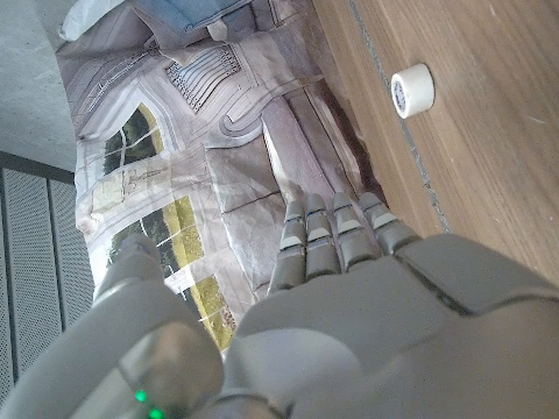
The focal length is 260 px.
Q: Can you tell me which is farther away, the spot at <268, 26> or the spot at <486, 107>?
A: the spot at <268, 26>
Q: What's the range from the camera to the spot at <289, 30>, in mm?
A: 678 mm
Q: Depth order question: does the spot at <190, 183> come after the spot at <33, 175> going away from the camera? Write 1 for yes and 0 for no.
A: 0
